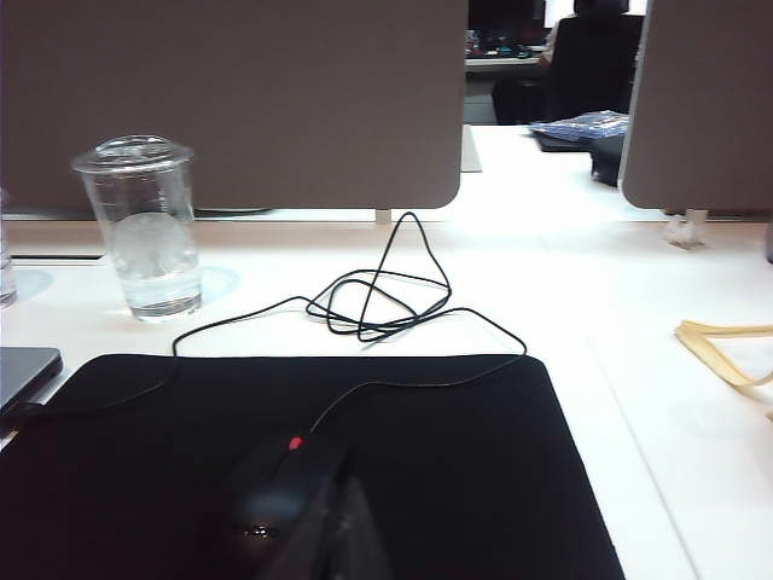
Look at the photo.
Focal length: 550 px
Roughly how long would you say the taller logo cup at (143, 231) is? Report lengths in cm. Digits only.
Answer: 16.5
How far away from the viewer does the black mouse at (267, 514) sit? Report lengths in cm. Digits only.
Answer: 26.5
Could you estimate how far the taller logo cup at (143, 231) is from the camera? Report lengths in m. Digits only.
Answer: 0.458
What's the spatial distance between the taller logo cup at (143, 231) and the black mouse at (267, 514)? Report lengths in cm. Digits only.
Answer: 28.9
